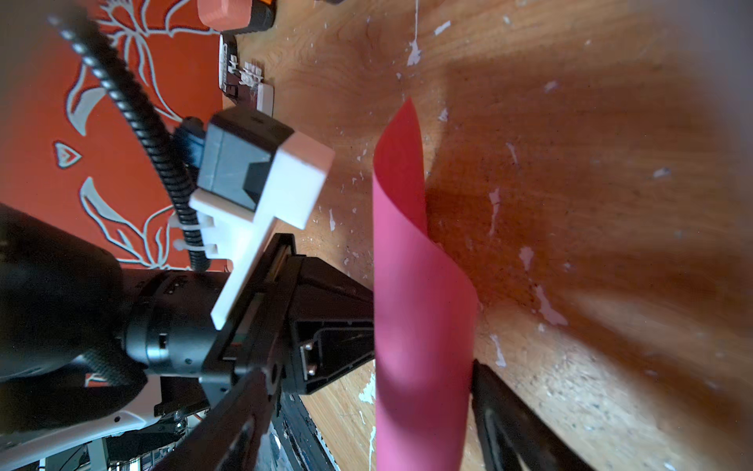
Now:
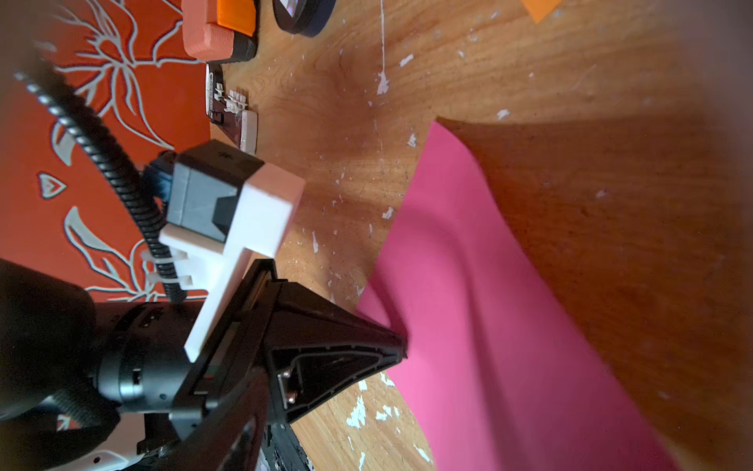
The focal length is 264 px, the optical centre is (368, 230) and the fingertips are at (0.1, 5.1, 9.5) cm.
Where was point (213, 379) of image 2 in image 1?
[241, 346]
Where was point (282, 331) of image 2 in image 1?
[306, 304]
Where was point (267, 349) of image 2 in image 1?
[292, 321]
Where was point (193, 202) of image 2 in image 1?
[225, 167]
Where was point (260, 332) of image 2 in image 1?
[285, 304]
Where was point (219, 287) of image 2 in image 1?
[247, 256]
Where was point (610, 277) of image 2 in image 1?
[662, 262]
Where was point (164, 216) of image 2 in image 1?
[193, 181]
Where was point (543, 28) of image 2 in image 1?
out of view
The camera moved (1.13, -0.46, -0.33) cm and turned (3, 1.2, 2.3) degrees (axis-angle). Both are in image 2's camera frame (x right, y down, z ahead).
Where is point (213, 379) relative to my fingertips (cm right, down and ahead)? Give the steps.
Same point in image 1: (241, 346)
Lens distortion: small
With the camera's turn undone = (241, 346) rotated by (-3, -1.2, -2.3) degrees = (236, 370)
Shift in x = 236 - 213 = 23 px
Pixels from centre = 236 - 368 = -132 px
Depth = (focal length * move right - pixels from centre * move ahead) / shift = (264 * 1.13 - (-132) * (-0.33)) / 23 = (298.32 - 43.56) / 23 = 254.76 / 23 = 11.1 cm
Right of the camera ~ -6.6 cm
Down from the camera ~ 5.9 cm
Offset = (right, down, depth) - fingertips = (-6.6, 5.9, 11.1) - (0.1, 5.1, 9.5) = (-6.7, 0.8, 1.6) cm
Between the fingers? no
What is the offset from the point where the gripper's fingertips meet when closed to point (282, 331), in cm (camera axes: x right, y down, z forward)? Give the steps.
Same point in image 1: (306, 304)
Lens distortion: small
With the camera's turn undone = (306, 304) rotated by (-3, -1.2, -2.3) degrees = (302, 322)
Shift in x = 302 - 282 = 20 px
Pixels from centre = 302 - 368 = -66 px
Depth = (focal length * move right - pixels from centre * move ahead) / shift = (264 * 1.13 - (-66) * (-0.33)) / 20 = (298.32 - 21.78) / 20 = 276.54 / 20 = 13.8 cm
Right of the camera ~ -4.5 cm
Down from the camera ~ 4.9 cm
Offset = (right, down, depth) - fingertips = (-4.5, 4.9, 13.8) - (0.1, 5.1, 9.5) = (-4.6, -0.2, 4.3) cm
Between the fingers? no
